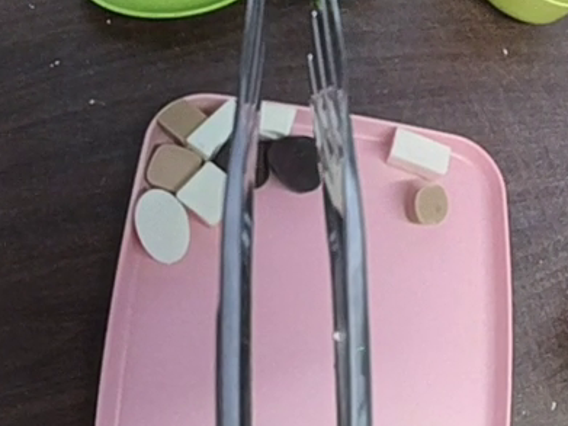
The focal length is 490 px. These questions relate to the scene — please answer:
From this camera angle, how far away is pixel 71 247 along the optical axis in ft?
0.834

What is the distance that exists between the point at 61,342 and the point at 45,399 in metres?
0.032

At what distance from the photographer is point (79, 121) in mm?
283

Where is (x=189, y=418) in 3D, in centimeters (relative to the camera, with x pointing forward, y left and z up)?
(22.9, 4.8, -10.3)

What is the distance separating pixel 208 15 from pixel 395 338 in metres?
0.247

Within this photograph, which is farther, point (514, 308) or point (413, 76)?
point (413, 76)

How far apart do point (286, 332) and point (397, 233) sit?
8.7 centimetres

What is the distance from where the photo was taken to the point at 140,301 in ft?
0.808

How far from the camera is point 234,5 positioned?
33.1 cm

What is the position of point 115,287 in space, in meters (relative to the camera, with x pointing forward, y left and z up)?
(0.237, 0.086, -0.037)

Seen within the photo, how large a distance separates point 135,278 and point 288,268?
0.083 m

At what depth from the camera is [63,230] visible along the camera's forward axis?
25.7 centimetres

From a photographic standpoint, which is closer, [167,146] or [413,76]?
[167,146]

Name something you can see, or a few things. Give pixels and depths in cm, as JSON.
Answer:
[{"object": "tan round", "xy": [432, 204], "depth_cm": 27.2}, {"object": "cream block", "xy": [419, 151], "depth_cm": 28.4}, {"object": "pink tray", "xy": [426, 372], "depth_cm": 25.2}]

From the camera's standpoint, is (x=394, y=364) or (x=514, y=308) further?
(x=514, y=308)

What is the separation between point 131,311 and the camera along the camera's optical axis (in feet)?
0.799

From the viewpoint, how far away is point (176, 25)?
0.318 metres

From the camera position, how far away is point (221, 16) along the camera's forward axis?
0.326 metres
